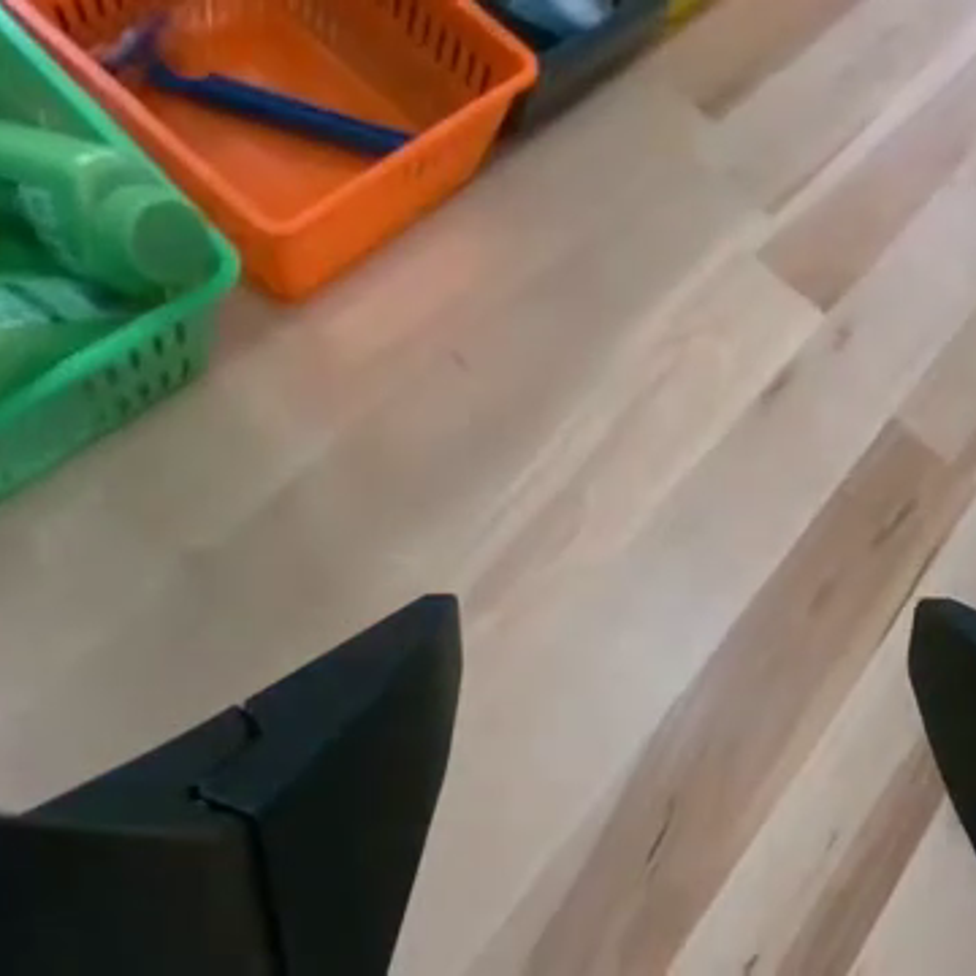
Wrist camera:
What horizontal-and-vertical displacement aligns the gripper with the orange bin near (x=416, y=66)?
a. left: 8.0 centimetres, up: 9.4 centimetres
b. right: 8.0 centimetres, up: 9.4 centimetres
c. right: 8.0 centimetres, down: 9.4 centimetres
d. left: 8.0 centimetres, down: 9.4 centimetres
a
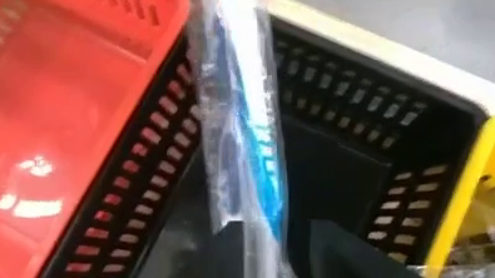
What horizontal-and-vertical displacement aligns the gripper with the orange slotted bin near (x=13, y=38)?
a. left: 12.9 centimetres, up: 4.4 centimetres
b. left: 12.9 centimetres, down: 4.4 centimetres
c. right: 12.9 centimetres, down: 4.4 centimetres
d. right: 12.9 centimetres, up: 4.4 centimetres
a
